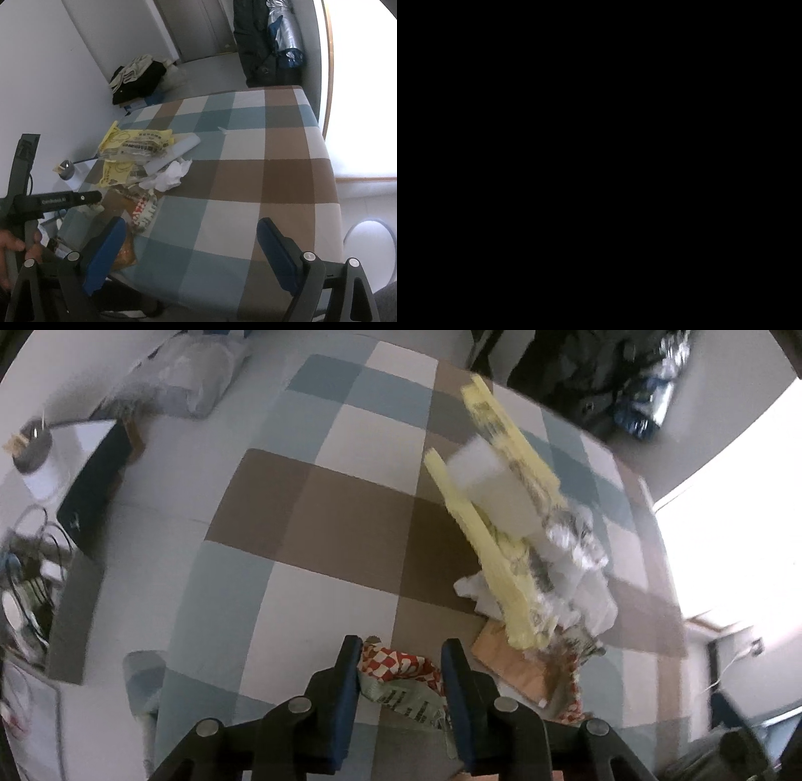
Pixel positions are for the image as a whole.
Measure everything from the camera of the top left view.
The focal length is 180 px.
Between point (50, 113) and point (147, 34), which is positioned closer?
point (50, 113)

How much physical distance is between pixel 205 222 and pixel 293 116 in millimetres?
213

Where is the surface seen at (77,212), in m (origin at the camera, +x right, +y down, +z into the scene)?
(-0.228, 0.096, 0.269)

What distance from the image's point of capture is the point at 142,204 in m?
0.217

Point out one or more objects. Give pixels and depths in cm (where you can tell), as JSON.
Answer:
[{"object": "brown snack pack", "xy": [124, 253], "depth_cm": 18.6}, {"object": "yellow bags", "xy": [136, 146], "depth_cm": 25.5}, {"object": "silver umbrella", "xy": [283, 28]}]

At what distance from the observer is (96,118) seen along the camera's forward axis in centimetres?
116.1

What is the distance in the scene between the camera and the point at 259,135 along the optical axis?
25.1 centimetres

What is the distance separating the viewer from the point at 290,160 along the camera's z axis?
0.204 meters

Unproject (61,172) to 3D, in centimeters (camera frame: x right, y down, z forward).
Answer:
(-75.4, 5.3, 76.6)

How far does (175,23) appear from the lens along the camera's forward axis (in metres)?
1.907

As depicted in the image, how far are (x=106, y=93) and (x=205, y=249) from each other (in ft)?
4.784

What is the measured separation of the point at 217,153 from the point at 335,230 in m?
0.186

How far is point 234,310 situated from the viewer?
0.378ft

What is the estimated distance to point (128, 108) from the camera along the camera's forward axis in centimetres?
144.5

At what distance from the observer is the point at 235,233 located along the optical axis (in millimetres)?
170

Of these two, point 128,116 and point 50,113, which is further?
point 50,113

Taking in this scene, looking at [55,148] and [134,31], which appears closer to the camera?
[55,148]

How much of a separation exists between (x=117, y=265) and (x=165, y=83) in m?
1.573
